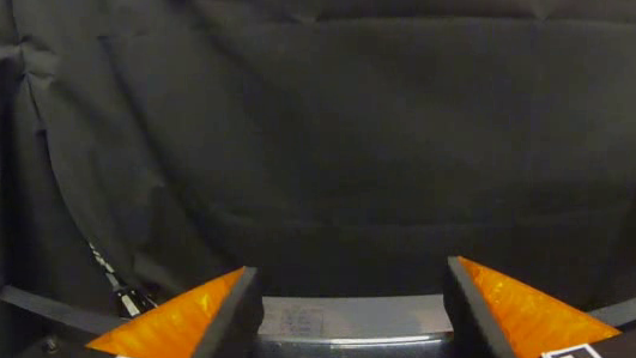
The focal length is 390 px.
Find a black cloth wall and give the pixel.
(339,127)
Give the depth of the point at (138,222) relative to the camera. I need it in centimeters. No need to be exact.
82
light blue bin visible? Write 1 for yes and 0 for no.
0
